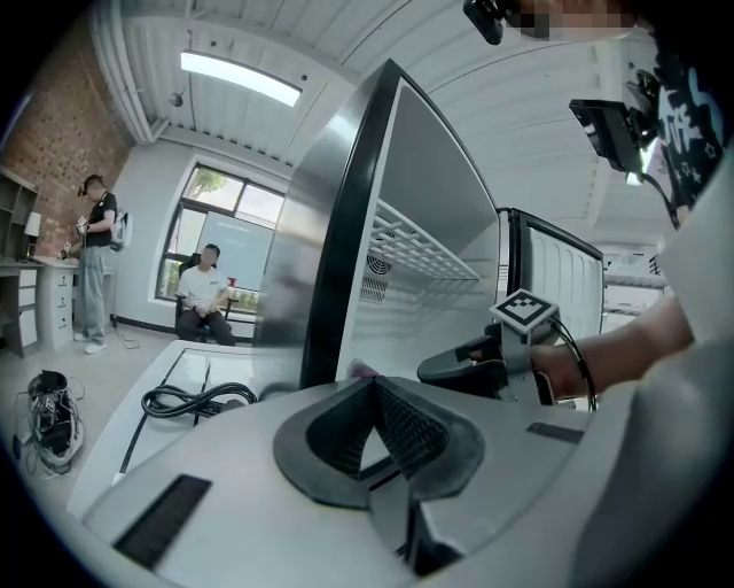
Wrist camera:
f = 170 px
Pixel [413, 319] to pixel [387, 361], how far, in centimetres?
14.1 centimetres.
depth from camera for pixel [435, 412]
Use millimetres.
64 millimetres.
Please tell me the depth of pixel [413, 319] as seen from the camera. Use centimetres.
49.2 centimetres.
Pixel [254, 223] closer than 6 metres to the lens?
Yes.
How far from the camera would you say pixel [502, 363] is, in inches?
6.3 inches.
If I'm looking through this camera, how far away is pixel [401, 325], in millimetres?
468 millimetres.
